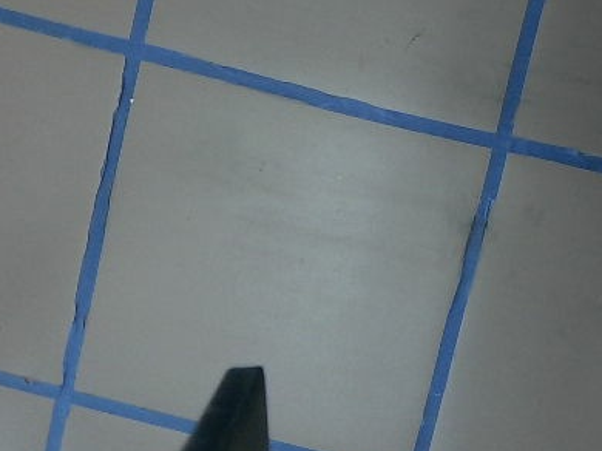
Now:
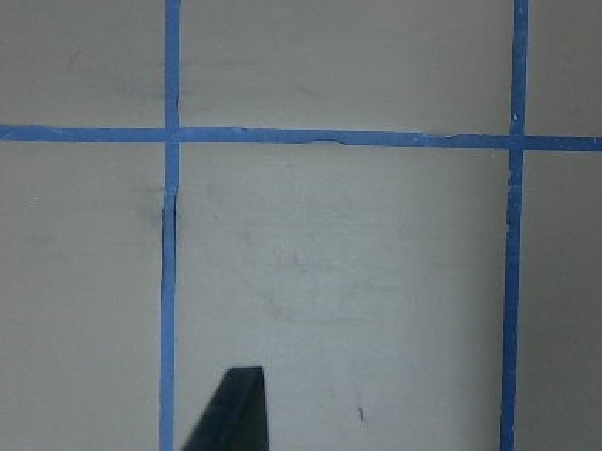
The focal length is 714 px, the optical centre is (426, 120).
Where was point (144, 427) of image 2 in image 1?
[400, 436]
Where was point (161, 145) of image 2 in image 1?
[487, 151]
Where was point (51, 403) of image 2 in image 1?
[308, 393]
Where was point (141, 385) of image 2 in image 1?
[407, 393]
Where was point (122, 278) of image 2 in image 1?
[413, 281]
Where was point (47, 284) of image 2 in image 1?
[331, 270]
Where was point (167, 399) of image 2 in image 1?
[431, 413]
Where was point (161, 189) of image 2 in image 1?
[476, 197]
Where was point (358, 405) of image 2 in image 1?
out of view
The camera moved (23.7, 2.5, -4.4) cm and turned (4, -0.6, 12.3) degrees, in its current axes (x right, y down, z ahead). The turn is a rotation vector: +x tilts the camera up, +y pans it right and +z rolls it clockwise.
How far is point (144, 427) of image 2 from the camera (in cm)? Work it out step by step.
Same point in image 1: (400, 436)
Lens distortion: small
With the camera's turn undone = (400, 436) rotated by (-4, 0.6, -12.3) degrees = (482, 495)
Parallax in x = 482 − 144 = 338 px
Pixels from centre = 482 − 426 = 56 px
Depth = (focal length × move right − pixels from centre × move ahead) ÷ parallax = (714 × 23.7 − 56 × (-4.4)) ÷ 338 = (16921.8 − (-246.4)) ÷ 338 = 17168.2 ÷ 338 = 50.8 cm
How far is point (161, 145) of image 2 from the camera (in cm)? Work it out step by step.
Same point in image 1: (487, 151)
Lens distortion: small
With the camera's turn undone = (487, 151) rotated by (-4, 0.6, -12.3) degrees = (505, 186)
Parallax in x = 505 − 161 = 344 px
Pixels from centre = 505 − 426 = 79 px
Depth = (focal length × move right − pixels from centre × move ahead) ÷ parallax = (714 × 23.7 − 79 × (-4.4)) ÷ 344 = (16921.8 − (-347.6)) ÷ 344 = 17269.4 ÷ 344 = 50.2 cm
